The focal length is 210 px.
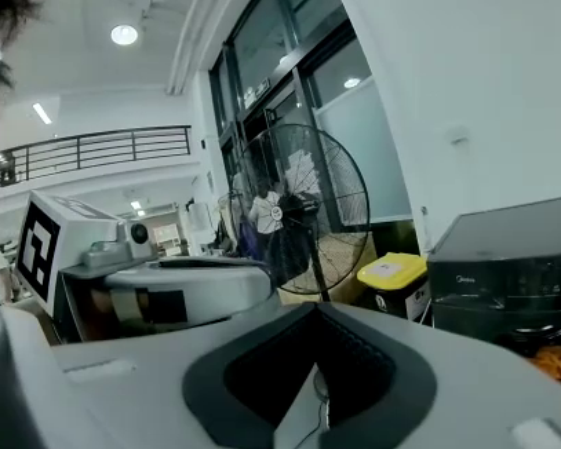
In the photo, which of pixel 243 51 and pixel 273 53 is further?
pixel 243 51

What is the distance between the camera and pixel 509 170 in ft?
1.978

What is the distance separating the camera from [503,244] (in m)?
0.335

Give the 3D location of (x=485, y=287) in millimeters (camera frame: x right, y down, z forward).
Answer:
(457, 162, 331)

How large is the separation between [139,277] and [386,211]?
1800mm

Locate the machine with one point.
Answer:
(545,262)

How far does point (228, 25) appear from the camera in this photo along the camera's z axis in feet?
8.882

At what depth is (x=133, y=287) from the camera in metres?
0.113

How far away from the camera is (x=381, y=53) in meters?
0.938

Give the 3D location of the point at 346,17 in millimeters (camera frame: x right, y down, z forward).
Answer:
(478, -1730, 1178)

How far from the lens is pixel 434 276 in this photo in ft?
1.467

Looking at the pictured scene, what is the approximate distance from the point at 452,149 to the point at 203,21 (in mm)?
4402

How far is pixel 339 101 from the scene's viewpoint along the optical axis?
5.448 ft

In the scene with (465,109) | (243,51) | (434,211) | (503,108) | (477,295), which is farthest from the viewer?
(243,51)

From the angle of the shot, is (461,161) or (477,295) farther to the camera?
(461,161)

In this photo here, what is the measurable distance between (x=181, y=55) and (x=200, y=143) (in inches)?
75.02

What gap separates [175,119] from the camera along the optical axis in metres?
4.421

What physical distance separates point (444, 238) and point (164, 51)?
551.3cm
